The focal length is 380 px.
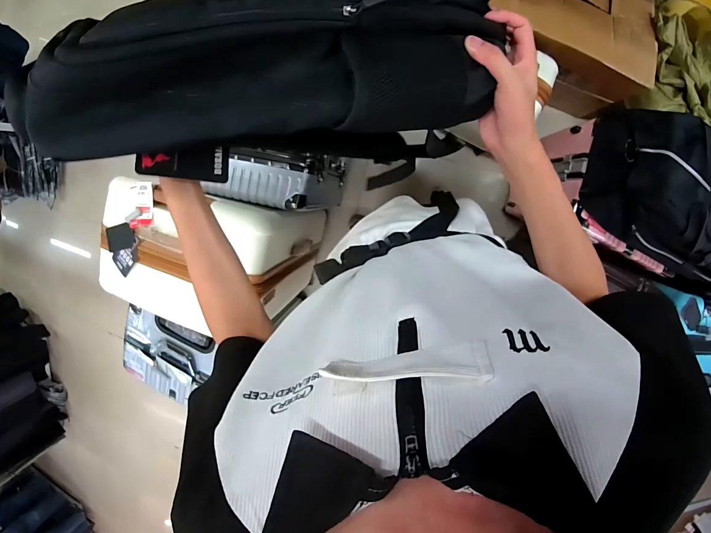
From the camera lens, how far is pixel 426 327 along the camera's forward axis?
28.3cm

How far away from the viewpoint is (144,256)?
82.7 cm

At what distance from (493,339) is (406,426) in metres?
0.091

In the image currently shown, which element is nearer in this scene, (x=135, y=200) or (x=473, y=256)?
(x=473, y=256)

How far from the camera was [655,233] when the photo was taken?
551mm

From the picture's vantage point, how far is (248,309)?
0.412 m

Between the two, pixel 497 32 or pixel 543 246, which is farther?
pixel 543 246

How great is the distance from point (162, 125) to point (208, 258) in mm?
180

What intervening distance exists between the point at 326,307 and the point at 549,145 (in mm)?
923

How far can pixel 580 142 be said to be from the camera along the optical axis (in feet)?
2.727

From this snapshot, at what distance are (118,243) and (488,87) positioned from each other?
3.018 ft

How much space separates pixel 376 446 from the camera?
199 millimetres

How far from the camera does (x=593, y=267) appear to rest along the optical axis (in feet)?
1.163

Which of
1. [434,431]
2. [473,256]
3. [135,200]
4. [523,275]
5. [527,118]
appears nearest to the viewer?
[434,431]

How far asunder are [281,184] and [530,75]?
0.672 m

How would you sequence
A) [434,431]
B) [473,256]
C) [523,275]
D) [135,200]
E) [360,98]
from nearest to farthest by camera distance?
[434,431] → [360,98] → [523,275] → [473,256] → [135,200]

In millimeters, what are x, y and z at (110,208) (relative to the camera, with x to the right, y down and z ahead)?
(-646, -145, 824)

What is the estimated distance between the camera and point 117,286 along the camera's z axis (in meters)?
0.872

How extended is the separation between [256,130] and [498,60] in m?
0.208

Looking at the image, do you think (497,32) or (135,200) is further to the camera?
(135,200)

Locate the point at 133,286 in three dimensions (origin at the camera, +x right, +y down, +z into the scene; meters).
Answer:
(-0.590, 0.061, 0.871)

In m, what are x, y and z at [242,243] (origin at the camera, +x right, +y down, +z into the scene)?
(-0.236, -0.047, 0.759)

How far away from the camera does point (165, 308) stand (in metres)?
0.880
